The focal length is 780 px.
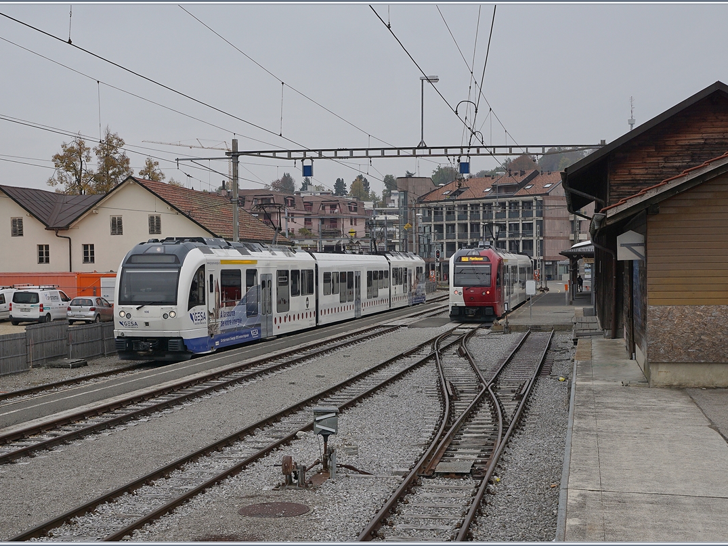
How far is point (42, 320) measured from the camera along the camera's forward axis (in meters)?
32.7

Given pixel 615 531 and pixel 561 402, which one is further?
pixel 561 402

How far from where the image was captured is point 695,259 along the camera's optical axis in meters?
12.6

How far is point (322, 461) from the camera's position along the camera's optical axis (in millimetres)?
9041

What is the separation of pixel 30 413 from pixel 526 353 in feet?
43.1

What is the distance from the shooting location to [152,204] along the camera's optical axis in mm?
46388

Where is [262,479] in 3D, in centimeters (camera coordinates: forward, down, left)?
(868, 230, 113)

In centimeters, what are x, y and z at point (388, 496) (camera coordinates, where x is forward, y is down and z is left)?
(792, 228, -25)

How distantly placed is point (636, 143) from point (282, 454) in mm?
11864

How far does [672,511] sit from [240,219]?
46.1 meters

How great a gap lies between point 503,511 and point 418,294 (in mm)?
39008

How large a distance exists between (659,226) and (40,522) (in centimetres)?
1004

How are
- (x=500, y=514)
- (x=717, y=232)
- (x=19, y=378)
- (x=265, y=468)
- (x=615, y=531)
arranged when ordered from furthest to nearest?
(x=19, y=378) > (x=717, y=232) > (x=265, y=468) > (x=500, y=514) > (x=615, y=531)

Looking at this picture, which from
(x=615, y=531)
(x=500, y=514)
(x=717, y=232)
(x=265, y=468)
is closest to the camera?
(x=615, y=531)

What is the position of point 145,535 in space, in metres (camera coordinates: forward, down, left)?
(6.79, 2.28, 1.89)

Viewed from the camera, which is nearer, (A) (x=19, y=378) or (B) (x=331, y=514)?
(B) (x=331, y=514)

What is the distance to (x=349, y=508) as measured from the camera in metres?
7.54

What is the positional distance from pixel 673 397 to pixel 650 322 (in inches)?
56.7

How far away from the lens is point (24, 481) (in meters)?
8.66

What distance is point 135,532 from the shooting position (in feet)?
22.4

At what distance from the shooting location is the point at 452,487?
824cm

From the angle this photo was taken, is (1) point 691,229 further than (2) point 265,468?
Yes

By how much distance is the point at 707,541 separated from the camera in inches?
229
